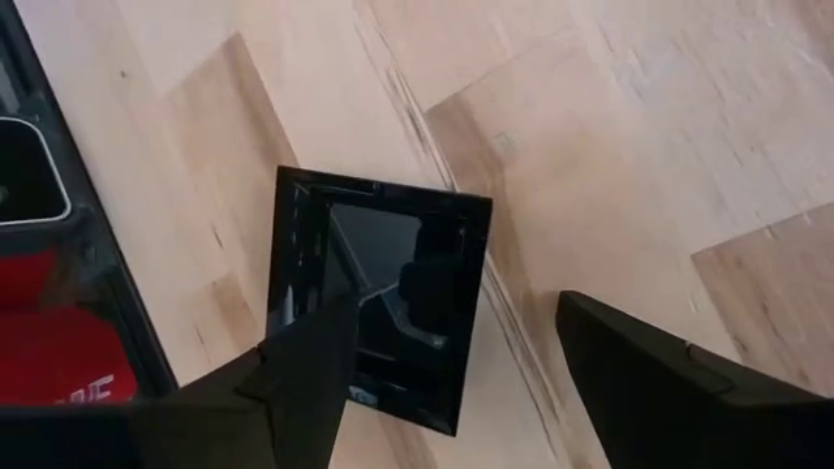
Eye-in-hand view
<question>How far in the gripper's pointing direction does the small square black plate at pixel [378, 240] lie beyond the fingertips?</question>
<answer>0.6 in</answer>
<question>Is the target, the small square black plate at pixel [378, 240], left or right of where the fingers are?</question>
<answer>left</answer>
